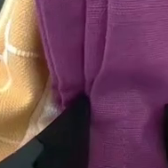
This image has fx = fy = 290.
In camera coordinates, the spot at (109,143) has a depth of 10 cm.
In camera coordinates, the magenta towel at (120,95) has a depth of 10 cm.
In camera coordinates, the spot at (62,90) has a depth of 11 cm.
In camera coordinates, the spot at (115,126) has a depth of 10 cm.
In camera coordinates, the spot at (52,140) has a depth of 7 cm.
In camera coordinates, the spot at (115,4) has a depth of 10 cm.
